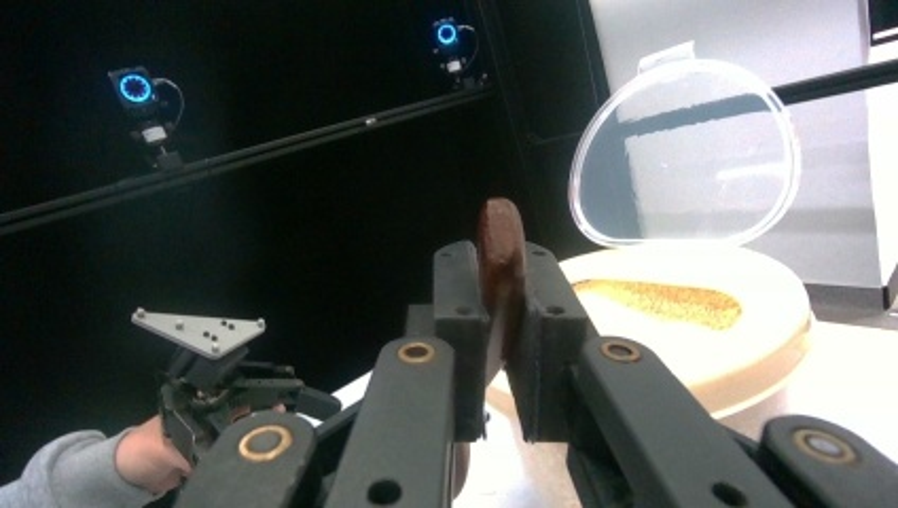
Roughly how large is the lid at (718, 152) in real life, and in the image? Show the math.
True size ≈ 15.9 cm
Edges: (577, 152), (799, 152)
Apparent size = 799 - 577 = 222 px
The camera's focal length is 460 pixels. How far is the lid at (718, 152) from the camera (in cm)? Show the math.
Depth = focal length × true size / apparent size = 460 × 15.9 / 222 = 32.9 cm
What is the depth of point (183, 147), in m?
1.059
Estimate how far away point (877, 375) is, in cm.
36.1
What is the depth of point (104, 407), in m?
0.991
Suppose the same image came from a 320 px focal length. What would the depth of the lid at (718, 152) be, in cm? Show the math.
Depth = focal length × true size / apparent size = 320 × 15.9 / 222 = 22.9 cm
